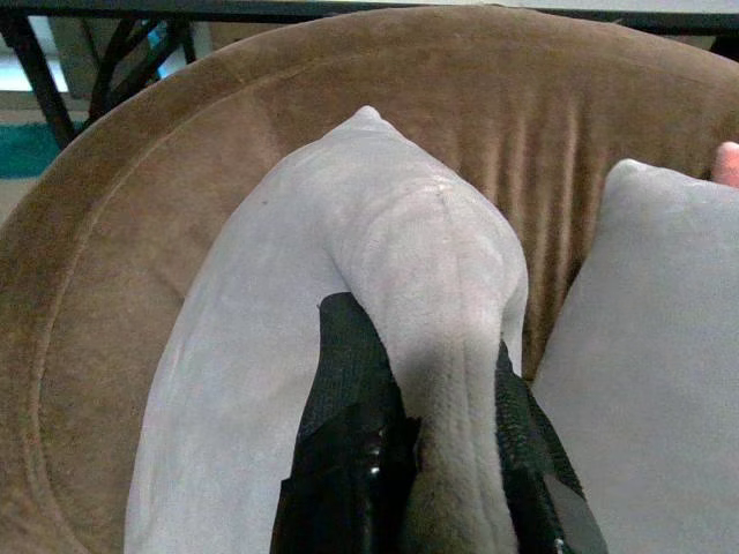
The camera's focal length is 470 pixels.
Tell me the distance between the camera and point (713, 390). Give it in inches. Use a full sentence.
Answer:
The z-distance from the camera to point (713, 390) is 9.5 in.
Which one's further back, point (226, 457) or point (681, 92)? Use a full sentence.
Answer:
In this photo, of point (226, 457) and point (681, 92), the more distant one is point (681, 92).
How far into the scene is point (667, 396), counting from the camera in inches? Use a full sentence.
Answer:
The picture puts point (667, 396) at a depth of 10.0 in.
which of point (375, 371) and point (195, 159) does the camera see from farther away
Use a full sentence.
Answer:
From the camera's viewpoint, the farther of point (375, 371) and point (195, 159) is point (195, 159).
